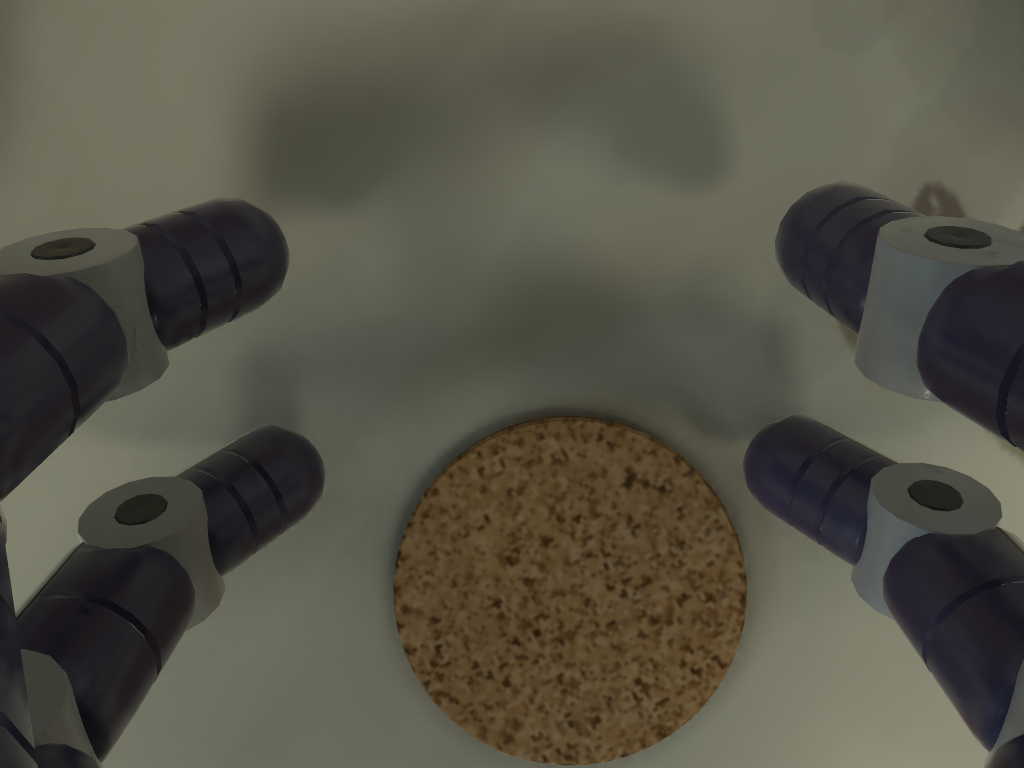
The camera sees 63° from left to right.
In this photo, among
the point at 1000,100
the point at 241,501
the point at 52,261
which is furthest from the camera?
the point at 1000,100

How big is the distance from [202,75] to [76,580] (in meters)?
0.146

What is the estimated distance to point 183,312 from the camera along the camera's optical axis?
0.164 metres

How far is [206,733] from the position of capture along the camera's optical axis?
0.248 meters

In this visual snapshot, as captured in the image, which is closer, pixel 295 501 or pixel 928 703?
pixel 295 501

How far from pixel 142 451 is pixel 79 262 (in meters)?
0.109

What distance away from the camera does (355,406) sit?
0.241 m

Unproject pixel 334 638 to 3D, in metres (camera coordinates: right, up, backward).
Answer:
(-0.052, -0.074, -0.245)

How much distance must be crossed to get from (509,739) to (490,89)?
18.4 centimetres

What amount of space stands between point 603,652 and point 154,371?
0.474ft

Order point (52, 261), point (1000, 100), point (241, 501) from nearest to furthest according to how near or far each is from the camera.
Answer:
point (52, 261)
point (241, 501)
point (1000, 100)

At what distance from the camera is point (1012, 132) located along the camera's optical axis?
23.4cm

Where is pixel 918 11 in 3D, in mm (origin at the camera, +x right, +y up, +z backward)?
(112, 103, -233)

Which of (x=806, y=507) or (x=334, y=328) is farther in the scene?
(x=334, y=328)

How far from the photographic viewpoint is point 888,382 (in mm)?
152

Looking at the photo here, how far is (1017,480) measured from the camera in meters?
0.239

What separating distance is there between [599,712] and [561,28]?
0.631 feet

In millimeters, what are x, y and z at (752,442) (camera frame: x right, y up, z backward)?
(60, -15, -211)

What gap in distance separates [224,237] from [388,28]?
9.8 cm

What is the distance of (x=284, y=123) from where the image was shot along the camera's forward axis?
23.7 centimetres

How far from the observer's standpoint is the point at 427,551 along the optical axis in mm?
237

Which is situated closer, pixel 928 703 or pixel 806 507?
pixel 806 507

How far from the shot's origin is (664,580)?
237 millimetres
